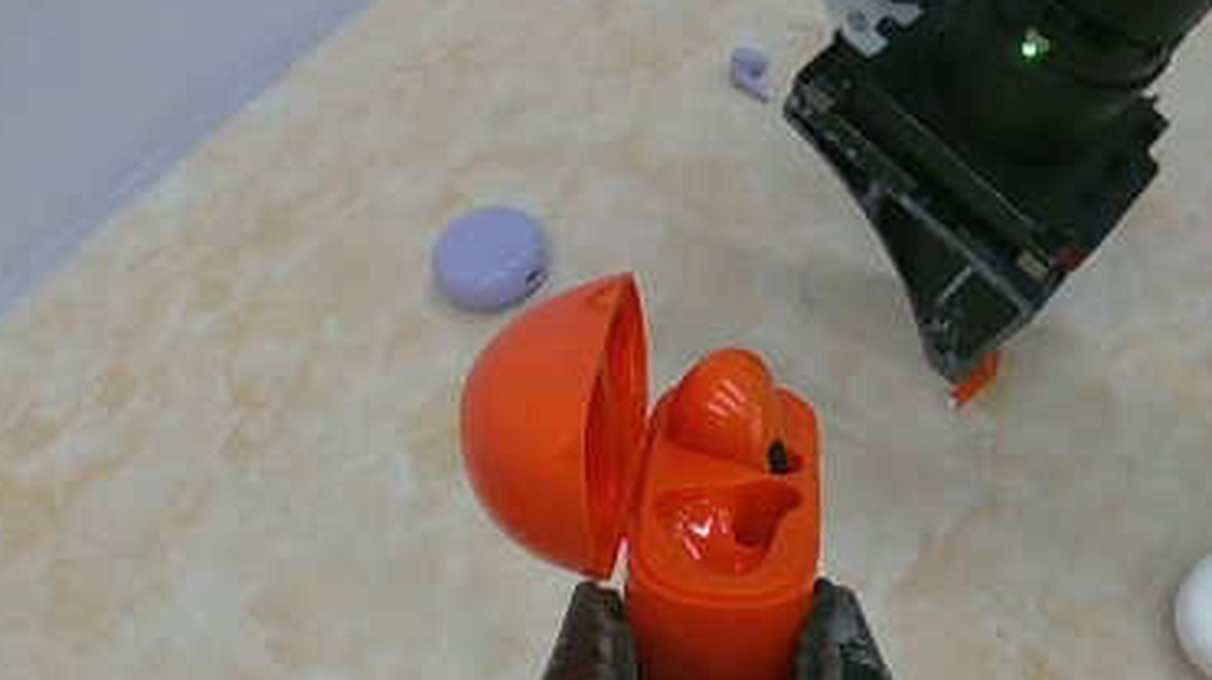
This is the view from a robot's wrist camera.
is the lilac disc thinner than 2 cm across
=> No.
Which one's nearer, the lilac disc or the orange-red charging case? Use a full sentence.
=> Between the lilac disc and the orange-red charging case, the one that comes first in depth is the orange-red charging case.
